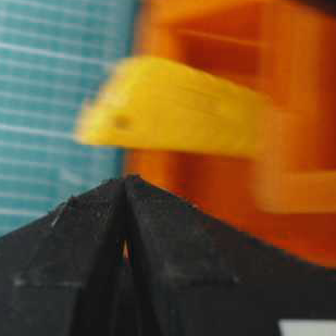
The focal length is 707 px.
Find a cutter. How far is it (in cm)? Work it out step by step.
Position in the image: (172, 108)
Edges: (166, 149), (173, 60)
Span in the image = √((173 − 166)² + (149 − 60)²) = 89 px
Actual span ≈ 3.3 cm
Depth = focal length × actual span / span in the image = 707 × 3.3 / 89 = 26.2 cm
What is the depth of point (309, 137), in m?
0.182
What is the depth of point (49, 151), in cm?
41.6
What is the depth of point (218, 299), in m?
0.083
